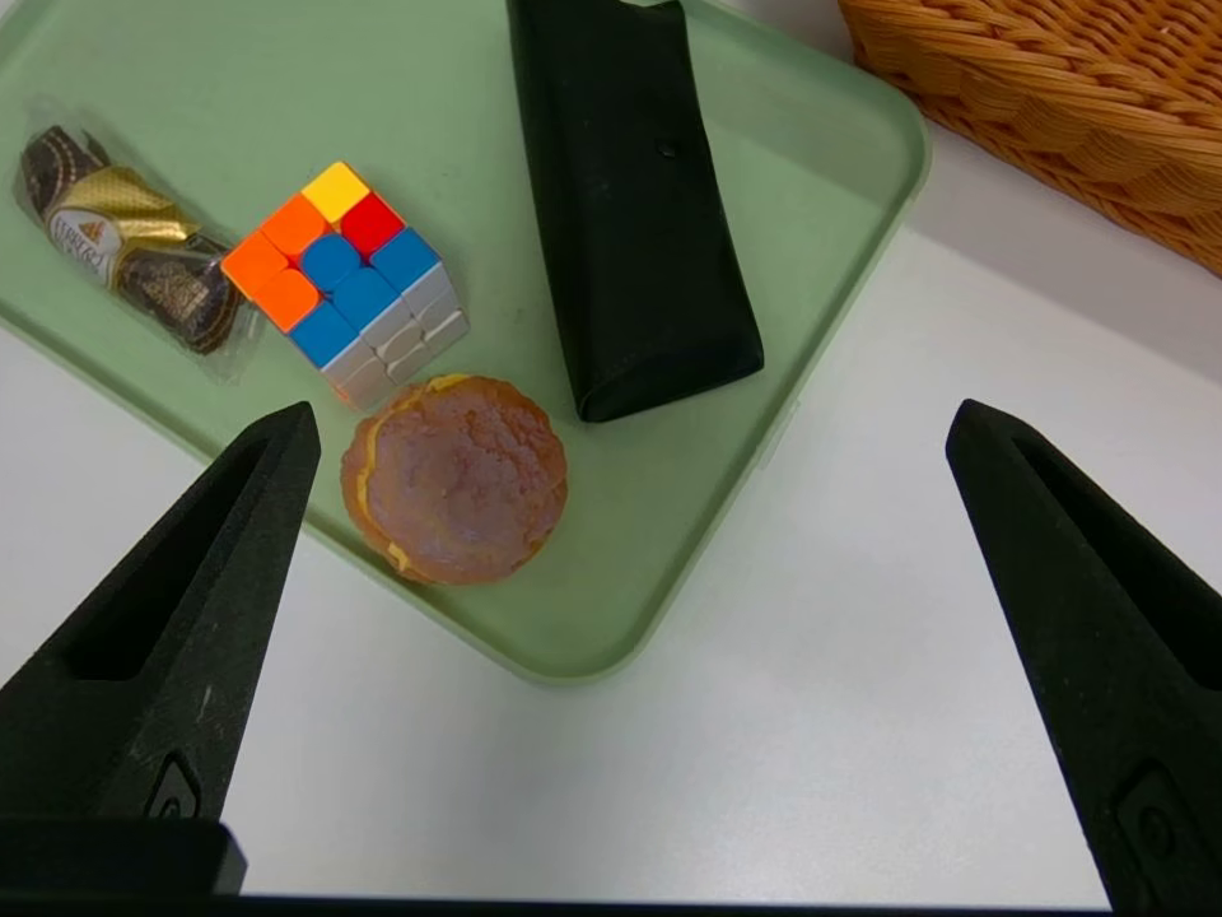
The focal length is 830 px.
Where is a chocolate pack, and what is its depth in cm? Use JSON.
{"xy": [121, 250], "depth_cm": 31.1}
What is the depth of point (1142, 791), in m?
0.07
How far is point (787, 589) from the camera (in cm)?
30.0
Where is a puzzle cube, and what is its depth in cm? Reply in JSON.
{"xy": [350, 274], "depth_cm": 27.7}
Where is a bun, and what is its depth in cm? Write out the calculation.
Position in the image: (453, 479)
Edges: (370, 545), (547, 419)
Size in the image = sqrt((547 - 370)**2 + (545 - 419)**2) = 217 px
Real size ~ 7.3 cm
Distance from the camera = focal length * real size / size in the image = 830 * 7.3 / 217 = 27.9 cm
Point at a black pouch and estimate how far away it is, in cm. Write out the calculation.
Position in the image: (629, 203)
Edges: (536, 216), (714, 173)
Size in the image = sqrt((714 - 536)**2 + (216 - 173)**2) = 183 px
Real size ~ 6.7 cm
Distance from the camera = focal length * real size / size in the image = 830 * 6.7 / 183 = 30.4 cm
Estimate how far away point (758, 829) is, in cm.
28.4
